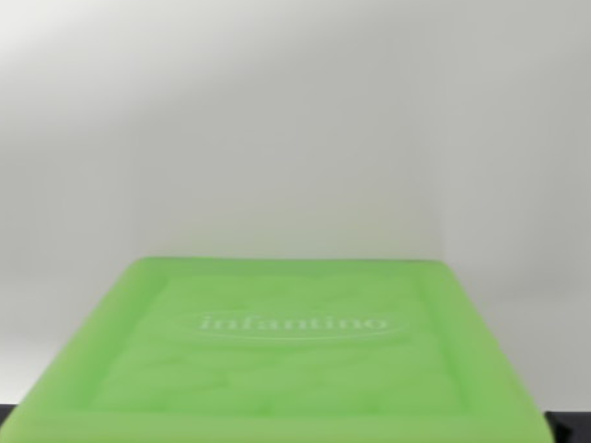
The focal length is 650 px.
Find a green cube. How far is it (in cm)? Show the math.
Pixel: (241, 411)
Opposite edges: (17, 409), (535, 409)
Size in the image = 535 - 17 = 518 px
Real size ~ 5.3 cm
Distance = focal length * real size / size in the image = 650 * 5.3 / 518 = 6.7 cm
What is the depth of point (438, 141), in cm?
10.4
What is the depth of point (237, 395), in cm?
7.0
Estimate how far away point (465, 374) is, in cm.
7.4
